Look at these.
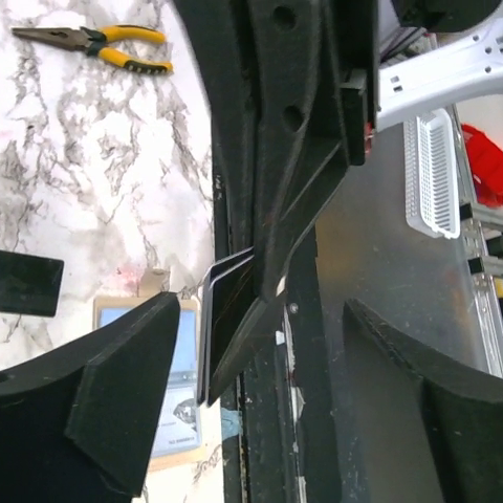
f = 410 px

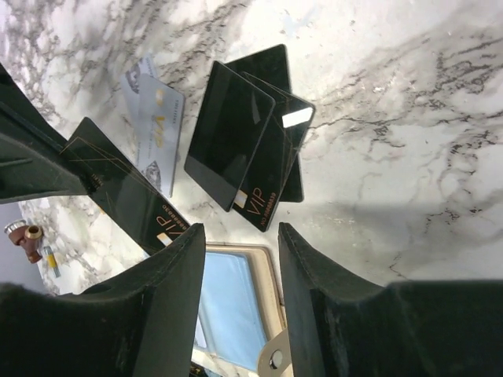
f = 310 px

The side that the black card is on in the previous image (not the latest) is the left.
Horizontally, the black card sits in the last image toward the left.
